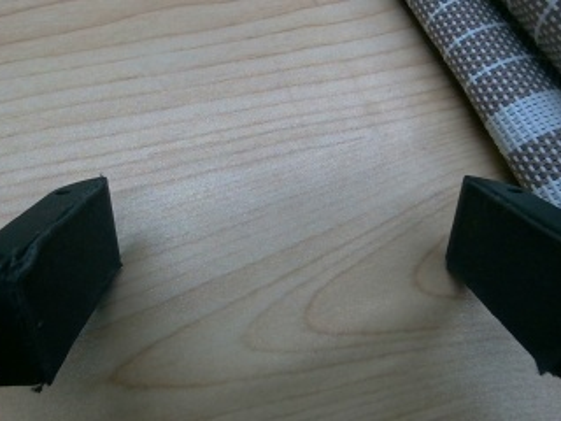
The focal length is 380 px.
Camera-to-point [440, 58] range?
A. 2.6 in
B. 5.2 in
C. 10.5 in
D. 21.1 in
B
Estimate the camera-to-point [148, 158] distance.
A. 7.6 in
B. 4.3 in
B
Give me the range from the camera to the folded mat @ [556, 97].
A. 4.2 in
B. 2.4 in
A
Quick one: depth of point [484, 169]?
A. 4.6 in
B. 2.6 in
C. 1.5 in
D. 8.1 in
A
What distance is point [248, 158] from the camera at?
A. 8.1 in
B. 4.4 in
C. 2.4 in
B
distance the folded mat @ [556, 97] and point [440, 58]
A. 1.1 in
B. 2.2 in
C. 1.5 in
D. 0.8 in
C
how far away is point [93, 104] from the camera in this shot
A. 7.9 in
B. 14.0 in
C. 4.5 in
C
